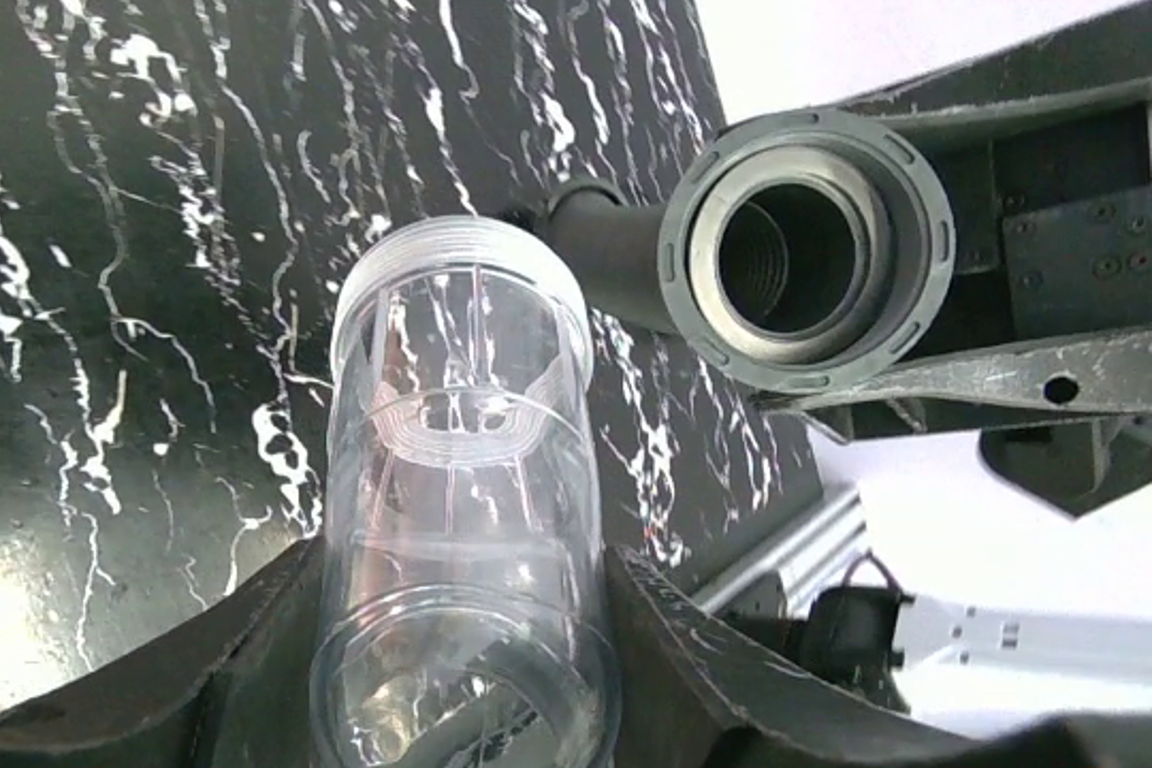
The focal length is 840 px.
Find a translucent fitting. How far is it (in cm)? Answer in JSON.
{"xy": [466, 713], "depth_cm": 10.9}
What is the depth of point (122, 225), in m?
0.388
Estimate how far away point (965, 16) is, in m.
0.692
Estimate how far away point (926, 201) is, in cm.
19.7
